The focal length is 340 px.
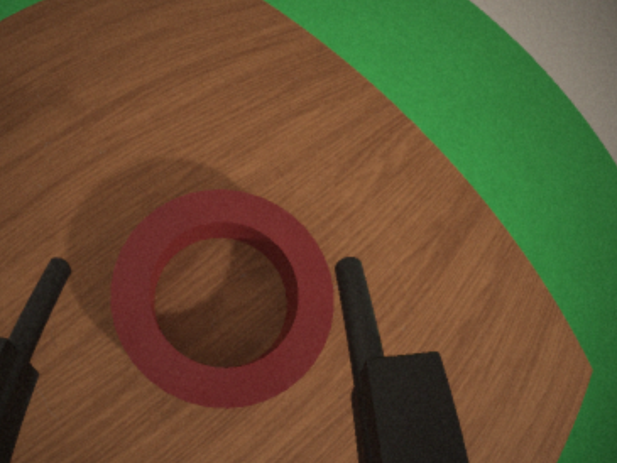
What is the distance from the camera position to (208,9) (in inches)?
11.26

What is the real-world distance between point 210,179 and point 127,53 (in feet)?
0.488

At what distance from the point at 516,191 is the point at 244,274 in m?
2.144

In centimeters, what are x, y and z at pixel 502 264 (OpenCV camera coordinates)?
(17.2, 2.8, 27.0)

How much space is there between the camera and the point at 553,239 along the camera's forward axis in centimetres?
184.1

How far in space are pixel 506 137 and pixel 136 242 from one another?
98.21 inches

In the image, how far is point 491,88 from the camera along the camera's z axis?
2.299 meters

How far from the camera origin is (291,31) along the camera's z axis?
0.998ft

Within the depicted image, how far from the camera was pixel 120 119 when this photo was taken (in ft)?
0.686

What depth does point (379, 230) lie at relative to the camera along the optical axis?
0.238 metres

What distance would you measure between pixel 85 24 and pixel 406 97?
1868 mm

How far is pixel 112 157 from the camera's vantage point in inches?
7.72

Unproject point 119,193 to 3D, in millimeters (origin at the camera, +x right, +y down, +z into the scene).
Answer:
(-116, -24, 189)

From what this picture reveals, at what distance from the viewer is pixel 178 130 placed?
21.9 cm

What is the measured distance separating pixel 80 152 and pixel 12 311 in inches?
4.46

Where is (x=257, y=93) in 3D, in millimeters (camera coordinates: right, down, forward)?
(-38, -109, 255)

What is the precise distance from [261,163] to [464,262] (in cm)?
17.3

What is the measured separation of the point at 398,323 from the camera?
0.707 feet
